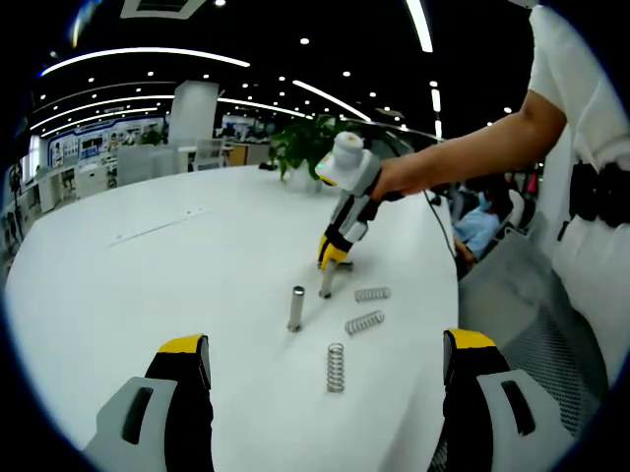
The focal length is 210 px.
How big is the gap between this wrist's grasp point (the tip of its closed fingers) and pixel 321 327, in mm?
127

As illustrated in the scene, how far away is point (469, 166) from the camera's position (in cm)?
23.6

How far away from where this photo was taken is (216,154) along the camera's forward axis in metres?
2.682

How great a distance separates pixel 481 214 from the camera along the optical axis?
955mm

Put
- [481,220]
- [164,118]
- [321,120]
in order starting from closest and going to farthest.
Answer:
[321,120] → [481,220] → [164,118]

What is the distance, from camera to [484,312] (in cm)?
25.5

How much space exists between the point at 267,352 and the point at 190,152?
3.087 m

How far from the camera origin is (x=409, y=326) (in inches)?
9.83

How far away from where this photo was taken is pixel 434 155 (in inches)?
9.80

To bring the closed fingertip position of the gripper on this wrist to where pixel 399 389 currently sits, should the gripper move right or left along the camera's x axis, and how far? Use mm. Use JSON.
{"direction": "right", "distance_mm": 75}

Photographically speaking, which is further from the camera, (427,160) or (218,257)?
(218,257)

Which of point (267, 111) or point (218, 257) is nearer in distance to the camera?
point (218, 257)

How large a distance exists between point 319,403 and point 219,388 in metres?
0.093

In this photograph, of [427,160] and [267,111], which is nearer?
[427,160]

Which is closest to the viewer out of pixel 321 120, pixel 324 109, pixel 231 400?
pixel 231 400

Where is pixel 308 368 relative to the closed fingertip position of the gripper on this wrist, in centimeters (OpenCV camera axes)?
(-1.8, 7.1, 6.5)

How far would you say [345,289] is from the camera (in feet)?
1.011

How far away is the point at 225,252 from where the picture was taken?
13.36 inches

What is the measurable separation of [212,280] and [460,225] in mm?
1276

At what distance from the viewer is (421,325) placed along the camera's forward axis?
0.829 feet

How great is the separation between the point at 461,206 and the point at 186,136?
618.2 cm

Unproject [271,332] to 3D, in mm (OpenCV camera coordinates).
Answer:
(-58, 105, 213)

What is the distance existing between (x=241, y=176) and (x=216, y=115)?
220.08 inches

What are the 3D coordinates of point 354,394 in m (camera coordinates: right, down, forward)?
(0.031, 0.149, 0.158)

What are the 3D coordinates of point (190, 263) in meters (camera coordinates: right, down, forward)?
(-0.216, 0.039, 0.289)

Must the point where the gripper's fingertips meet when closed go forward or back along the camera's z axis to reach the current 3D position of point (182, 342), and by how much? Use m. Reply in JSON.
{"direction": "back", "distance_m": 0.038}

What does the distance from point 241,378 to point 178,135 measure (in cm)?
592.5
